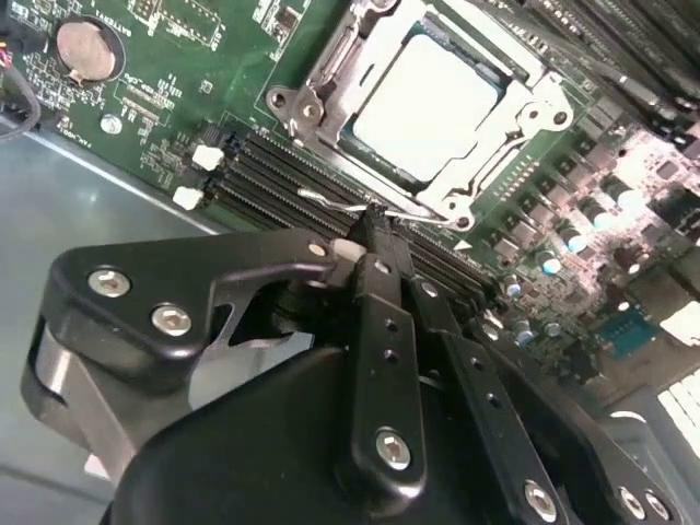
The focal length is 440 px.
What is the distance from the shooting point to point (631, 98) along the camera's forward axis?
0.159 meters

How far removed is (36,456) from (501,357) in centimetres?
26.7

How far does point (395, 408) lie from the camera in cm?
7.0

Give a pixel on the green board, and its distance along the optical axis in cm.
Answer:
[165, 89], 16.6 cm

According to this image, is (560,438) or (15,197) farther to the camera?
(15,197)

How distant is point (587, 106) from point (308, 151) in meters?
0.109

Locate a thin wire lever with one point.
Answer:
(361,207)

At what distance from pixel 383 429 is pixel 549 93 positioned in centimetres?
14.7

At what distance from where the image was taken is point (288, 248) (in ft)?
0.344

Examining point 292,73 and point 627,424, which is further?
point 627,424

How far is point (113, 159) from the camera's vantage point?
18.2cm

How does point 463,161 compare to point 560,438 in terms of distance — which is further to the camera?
point 463,161

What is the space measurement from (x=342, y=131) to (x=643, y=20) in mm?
110

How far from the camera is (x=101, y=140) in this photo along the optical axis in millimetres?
178

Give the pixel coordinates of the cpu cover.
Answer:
[524,130]

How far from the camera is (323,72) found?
155mm

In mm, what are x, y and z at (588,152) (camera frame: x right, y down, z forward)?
(94, -42, 168)

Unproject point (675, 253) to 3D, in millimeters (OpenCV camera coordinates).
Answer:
(151, -3, 198)

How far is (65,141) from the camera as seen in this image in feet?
0.580

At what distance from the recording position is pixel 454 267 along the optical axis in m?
0.206
